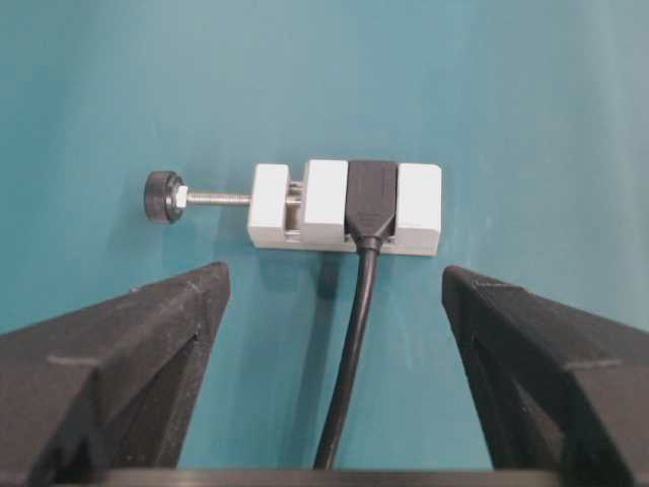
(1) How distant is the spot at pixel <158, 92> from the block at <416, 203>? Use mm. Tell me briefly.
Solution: roughly 119 mm
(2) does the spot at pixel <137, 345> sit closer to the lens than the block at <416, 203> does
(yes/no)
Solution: yes
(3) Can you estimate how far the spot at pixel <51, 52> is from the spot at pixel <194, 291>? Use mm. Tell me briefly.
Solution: About 186 mm, straight-line.
